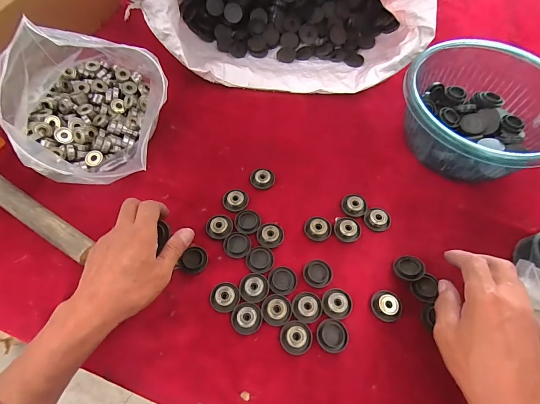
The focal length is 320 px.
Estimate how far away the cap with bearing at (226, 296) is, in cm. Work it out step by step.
Opposite edges: (225, 282), (225, 313)
Real size ~ 3.5 cm
Size in the image = 313 - 282 = 31 px
Distance from the camera = focal length * real size / size in the image = 320 * 3.5 / 31 = 36.1 cm
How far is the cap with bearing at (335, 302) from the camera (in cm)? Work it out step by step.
Opposite edges: (336, 288), (336, 319)
Real size ~ 3.5 cm
Size in the image = 319 - 288 = 31 px
Distance from the camera = focal length * real size / size in the image = 320 * 3.5 / 31 = 36.1 cm
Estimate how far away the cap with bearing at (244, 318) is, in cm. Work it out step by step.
Opposite edges: (246, 301), (246, 335)
Real size ~ 3.6 cm
Size in the image = 335 - 301 = 34 px
Distance from the camera = focal length * real size / size in the image = 320 * 3.6 / 34 = 33.9 cm
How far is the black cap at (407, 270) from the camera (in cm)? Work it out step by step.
Opposite edges: (393, 268), (425, 269)
Real size ~ 3.8 cm
Size in the image = sqrt((425 - 393)**2 + (269 - 268)**2) = 32 px
Distance from the camera = focal length * real size / size in the image = 320 * 3.8 / 32 = 38.0 cm
